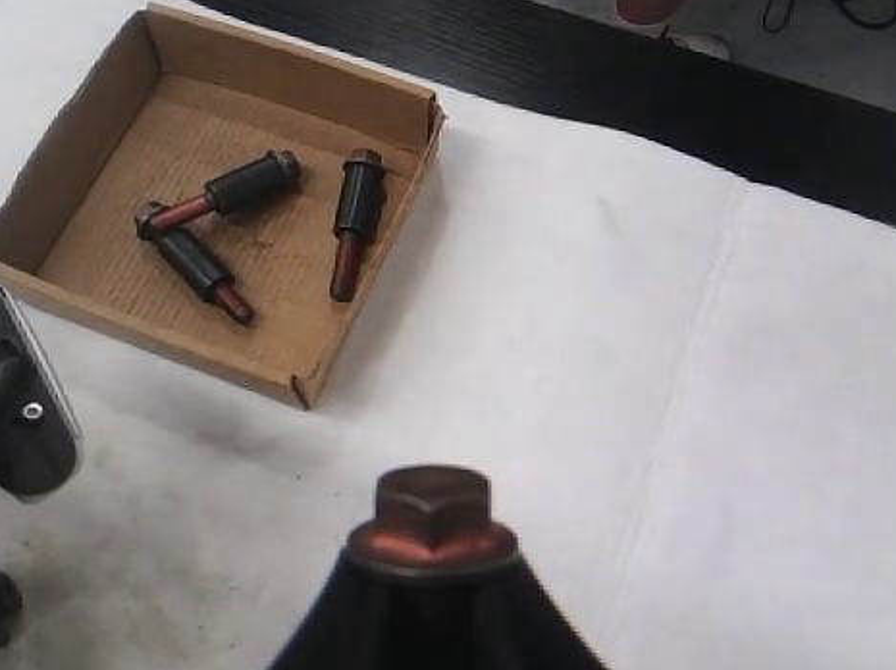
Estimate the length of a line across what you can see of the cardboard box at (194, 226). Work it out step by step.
Actual size ≈ 15.6 cm
Edge pixels: (145, 347), (272, 39)
Size in pixels = √((272 − 145)² + (347 − 39)²) = 333 px
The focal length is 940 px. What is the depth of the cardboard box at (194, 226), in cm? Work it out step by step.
Distance = focal length × actual size ÷ size in pixels = 940 × 15.6 ÷ 333 = 44.0 cm
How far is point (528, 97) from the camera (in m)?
0.48
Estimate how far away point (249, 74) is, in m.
0.46
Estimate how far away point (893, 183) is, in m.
0.45
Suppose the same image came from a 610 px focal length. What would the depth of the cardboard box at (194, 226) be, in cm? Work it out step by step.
Distance = focal length × actual size ÷ size in pixels = 610 × 15.6 ÷ 333 = 28.6 cm
